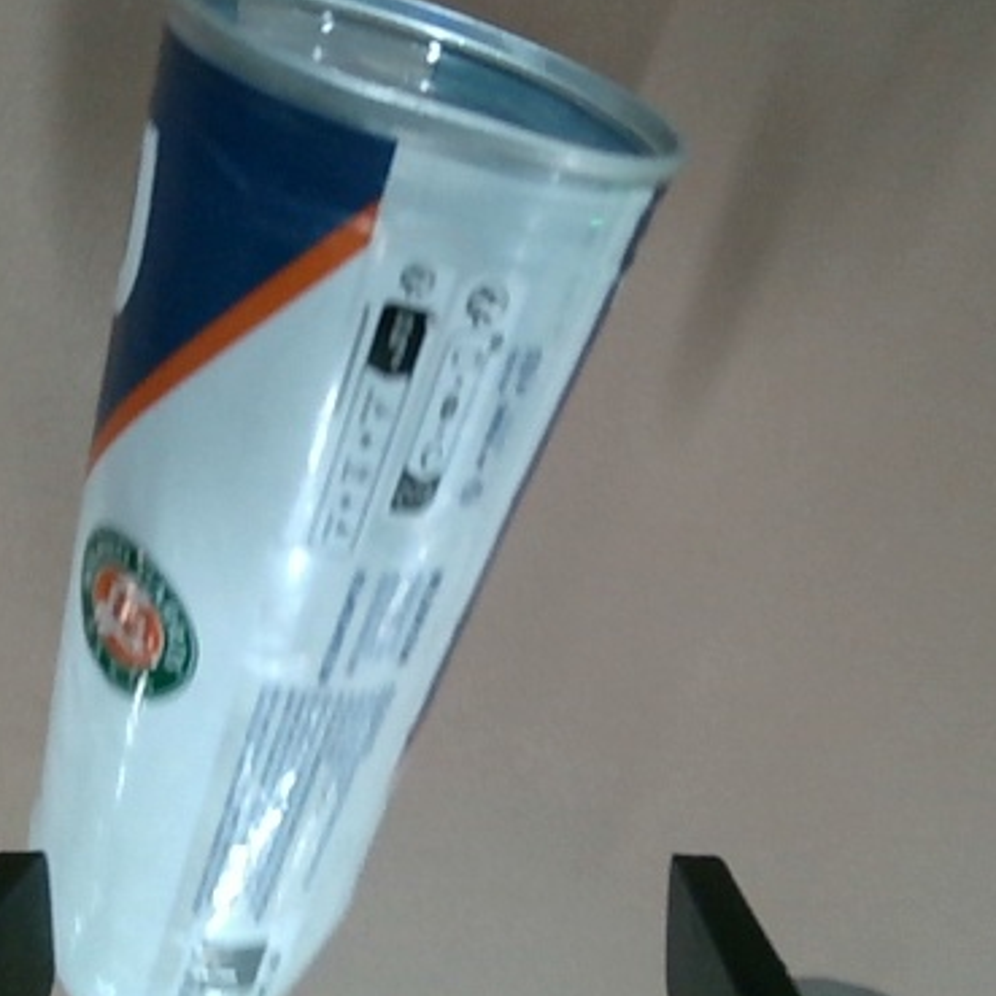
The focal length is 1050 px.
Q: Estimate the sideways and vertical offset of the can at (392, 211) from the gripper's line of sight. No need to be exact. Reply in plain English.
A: The horizontal and vertical correction to target the can is 1 cm right and 10 cm up.
